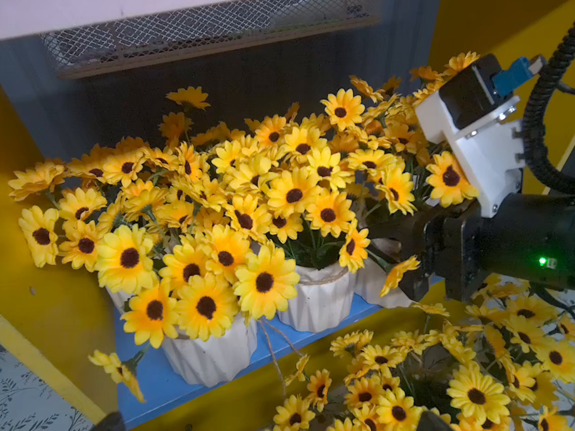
Which direction, left or right, do you sweep the sunflower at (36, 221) to get it farther from the gripper, as the camera sees it?
Answer: Left
Rotating the image by a full turn, which half holds the sunflower, right or left?
Answer: Left
